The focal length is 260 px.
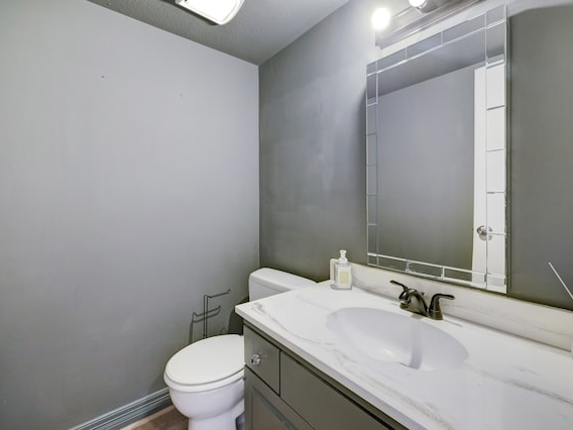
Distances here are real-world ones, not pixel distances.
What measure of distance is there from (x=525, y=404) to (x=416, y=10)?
1.32 metres

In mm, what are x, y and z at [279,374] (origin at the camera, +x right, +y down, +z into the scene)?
(-20, 512, 832)

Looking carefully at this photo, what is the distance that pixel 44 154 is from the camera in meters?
1.29

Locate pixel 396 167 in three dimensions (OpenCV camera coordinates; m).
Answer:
(0.50, -0.22, 1.15)

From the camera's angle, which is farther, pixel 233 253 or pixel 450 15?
pixel 233 253

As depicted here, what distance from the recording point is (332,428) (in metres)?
0.65

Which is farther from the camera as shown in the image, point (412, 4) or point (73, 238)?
point (73, 238)

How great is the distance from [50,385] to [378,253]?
1.73 metres

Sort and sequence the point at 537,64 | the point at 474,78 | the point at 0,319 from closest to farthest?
the point at 537,64 < the point at 474,78 < the point at 0,319

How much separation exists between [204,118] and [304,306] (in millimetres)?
1377

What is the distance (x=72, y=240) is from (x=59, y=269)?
0.48ft

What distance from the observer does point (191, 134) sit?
5.56ft

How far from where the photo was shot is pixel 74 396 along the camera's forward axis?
1.37 meters

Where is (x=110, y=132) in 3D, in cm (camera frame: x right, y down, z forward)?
(-95, -45, 144)

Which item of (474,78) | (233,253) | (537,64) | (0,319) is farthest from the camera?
(233,253)

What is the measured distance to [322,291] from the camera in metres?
1.23

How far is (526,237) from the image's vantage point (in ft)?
2.60

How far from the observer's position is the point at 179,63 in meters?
1.65

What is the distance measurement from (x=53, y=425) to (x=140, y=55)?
2.00 m

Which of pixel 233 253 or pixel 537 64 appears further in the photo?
pixel 233 253

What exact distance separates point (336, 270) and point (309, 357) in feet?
1.92

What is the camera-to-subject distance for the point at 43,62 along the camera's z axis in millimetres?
1281

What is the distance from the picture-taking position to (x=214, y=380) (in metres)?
1.22
